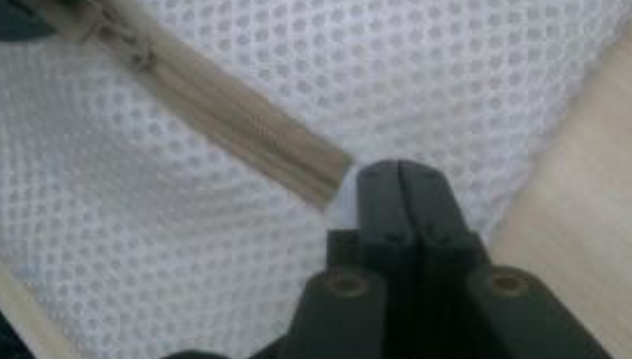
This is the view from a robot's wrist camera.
(1) Estimate depth: the surface at (397, 235). Use centimetres. Roughly is fine.
Solution: 7cm
(2) Estimate depth: the surface at (255, 121). Use centimetres. Roughly is fine.
Solution: 12cm
(3) Estimate depth: the surface at (160, 179). Use centimetres. Roughly is fine.
Solution: 12cm
(4) Estimate depth: the surface at (478, 165). Use centimetres. Roughly is fine.
Solution: 11cm
(5) Estimate depth: the surface at (519, 147). Use centimetres. Roughly is fine.
Solution: 11cm
(6) Estimate depth: the surface at (246, 77). Use centimetres. Roughly is fine.
Solution: 12cm
(7) How far from the camera would you say the surface at (596, 279) is, in centimetres? Roughly is fine.
Solution: 10cm
